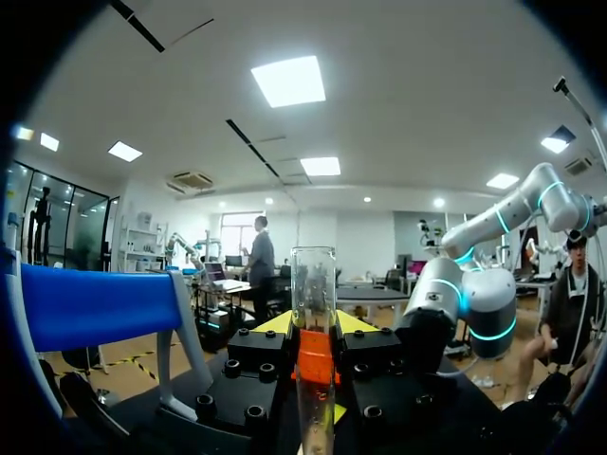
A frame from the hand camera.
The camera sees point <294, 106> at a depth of 184.7 cm.
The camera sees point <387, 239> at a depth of 510.4 cm.
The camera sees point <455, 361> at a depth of 140.9 cm.
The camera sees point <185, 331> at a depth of 20.0 cm.
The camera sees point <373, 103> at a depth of 172.5 cm.
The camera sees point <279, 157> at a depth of 296.6 cm.
